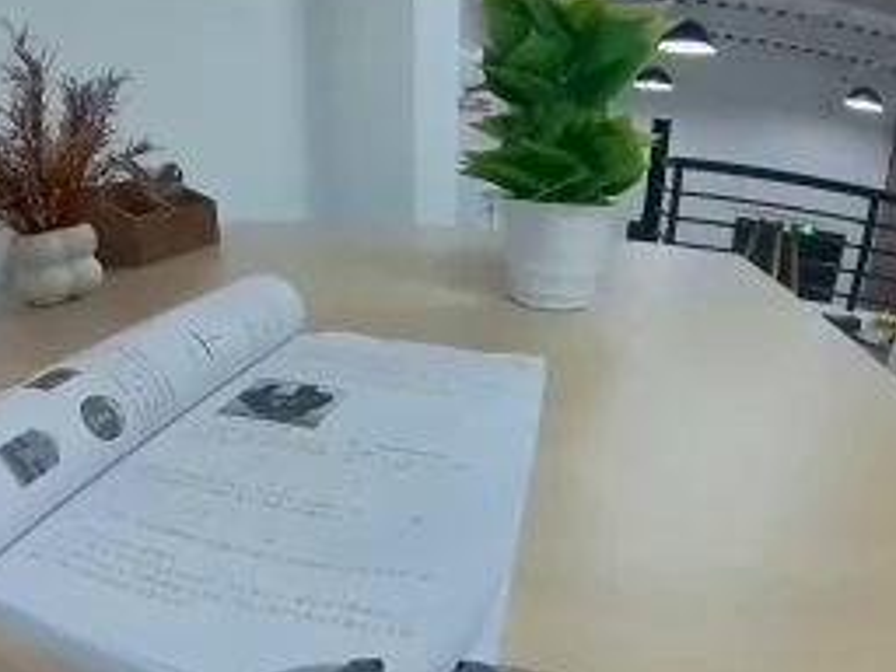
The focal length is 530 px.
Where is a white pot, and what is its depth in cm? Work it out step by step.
Position in the image: (554, 246)
Endpoints: (504, 250), (605, 261)
Size in the image = √((605 − 504)² + (261 − 250)²) = 102 px
Real size ≈ 8.9 cm
Depth = focal length × real size ÷ size in the image = 530 × 8.9 ÷ 102 = 46.2 cm
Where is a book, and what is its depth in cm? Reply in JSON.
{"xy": [222, 495], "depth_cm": 19.8}
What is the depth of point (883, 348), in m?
2.66
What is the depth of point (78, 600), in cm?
14.6
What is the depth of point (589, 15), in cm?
33.0
